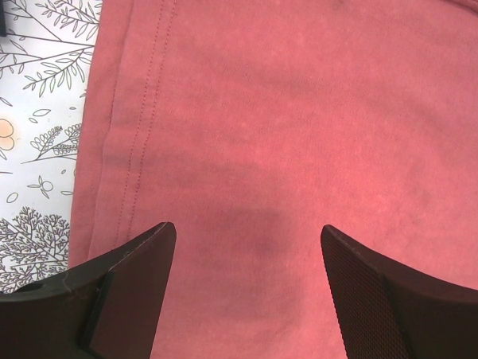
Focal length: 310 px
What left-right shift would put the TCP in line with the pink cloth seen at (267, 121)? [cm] Should be 1.2 centimeters right.
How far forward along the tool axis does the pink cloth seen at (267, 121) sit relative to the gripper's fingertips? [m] 0.062 meters ahead.
